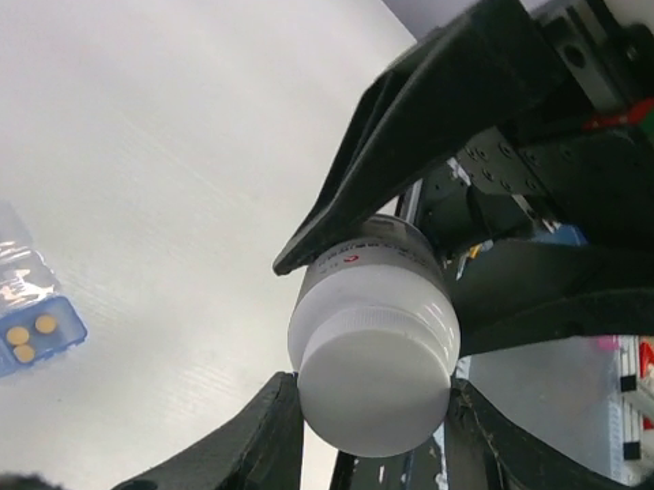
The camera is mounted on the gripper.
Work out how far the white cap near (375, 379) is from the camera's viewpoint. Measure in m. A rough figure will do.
0.13 metres

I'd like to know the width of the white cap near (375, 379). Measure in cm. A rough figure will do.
4 centimetres

